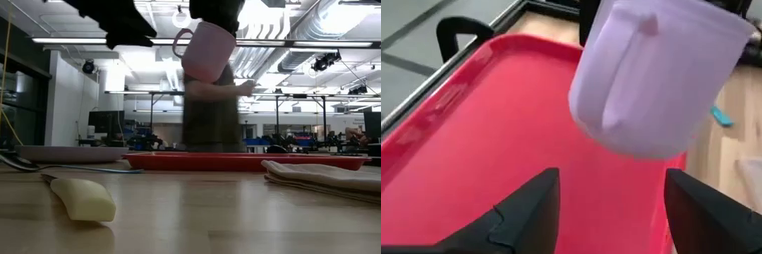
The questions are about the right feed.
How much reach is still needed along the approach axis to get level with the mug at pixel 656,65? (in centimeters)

Roughly 6 centimeters.

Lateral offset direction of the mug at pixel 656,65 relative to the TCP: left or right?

Right.

